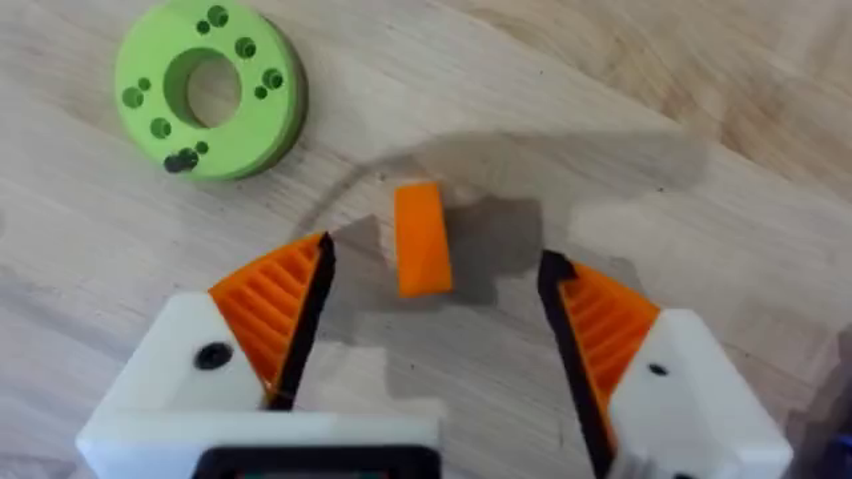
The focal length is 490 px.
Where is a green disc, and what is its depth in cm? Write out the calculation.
Location: (193, 31)
Edge pixels: (116, 89), (305, 89)
Size in the image = 305 - 116 = 189 px
Real size ~ 9.0 cm
Depth = focal length * real size / size in the image = 490 * 9.0 / 189 = 23.3 cm
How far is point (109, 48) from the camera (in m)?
0.25
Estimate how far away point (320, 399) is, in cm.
27.2
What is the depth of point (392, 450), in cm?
11.1
